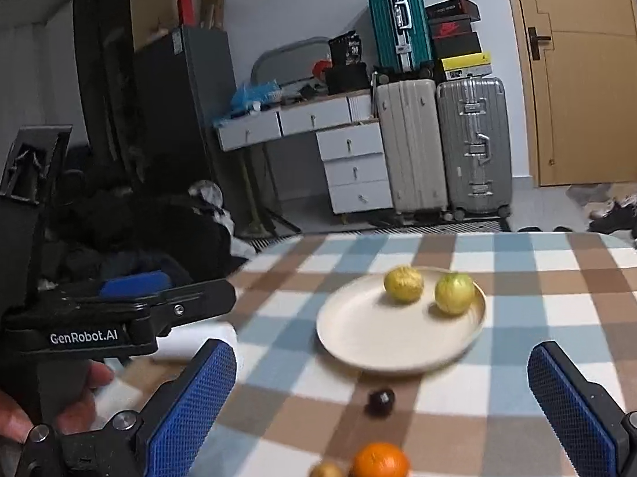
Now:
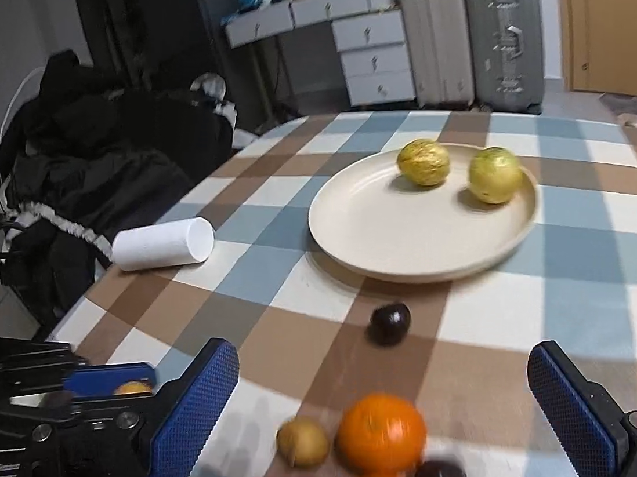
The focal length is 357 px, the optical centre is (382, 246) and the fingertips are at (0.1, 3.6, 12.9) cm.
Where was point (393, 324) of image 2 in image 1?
[383, 403]
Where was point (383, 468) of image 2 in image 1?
out of view
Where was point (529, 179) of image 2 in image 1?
[481, 293]
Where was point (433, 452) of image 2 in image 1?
out of view
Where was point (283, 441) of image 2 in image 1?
[314, 475]
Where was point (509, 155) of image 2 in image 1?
[465, 276]
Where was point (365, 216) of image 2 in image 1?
[360, 326]
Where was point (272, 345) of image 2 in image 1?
[296, 420]
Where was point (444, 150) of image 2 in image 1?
[419, 275]
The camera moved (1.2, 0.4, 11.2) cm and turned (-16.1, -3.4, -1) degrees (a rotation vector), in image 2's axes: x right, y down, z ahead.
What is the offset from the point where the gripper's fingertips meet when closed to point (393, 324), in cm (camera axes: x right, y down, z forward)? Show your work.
In image 1: (383, 403)
Lens distortion: too large to triangulate
Depth ≈ 22.1 cm
Right of the camera = (x − centre x) × depth ÷ focal length = (393 − 382) × 22.1 ÷ 357 = 0.7 cm
Down from the camera = (y − centre y) × depth ÷ focal length = (324 − 246) × 22.1 ÷ 357 = 4.8 cm
Offset = (right, down, depth) − fingertips = (0.7, 4.8, 22.1) − (0.1, 3.6, 12.9) = (0.6, 1.2, 9.2) cm
Is that point where the fingertips would close? no
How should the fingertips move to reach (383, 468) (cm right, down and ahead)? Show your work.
In image 1: out of view, so can't triangulate
Depth ≈ 14.0 cm
Right of the camera ≈ 0.1 cm
Down from the camera ≈ 10.1 cm
Offset = (right, down, depth) − fingertips = (0.1, 10.1, 14.0) − (0.1, 3.6, 12.9) = (0.0, 6.5, 1.1) cm
Is that point where the fingertips would close? no
